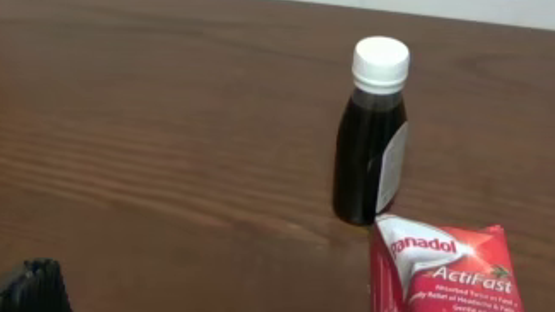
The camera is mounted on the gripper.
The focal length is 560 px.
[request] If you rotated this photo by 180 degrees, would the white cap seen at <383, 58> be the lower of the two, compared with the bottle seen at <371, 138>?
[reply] yes
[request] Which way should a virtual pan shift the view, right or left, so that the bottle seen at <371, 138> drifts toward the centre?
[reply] right
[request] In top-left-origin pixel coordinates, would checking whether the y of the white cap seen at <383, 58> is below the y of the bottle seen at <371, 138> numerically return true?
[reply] yes
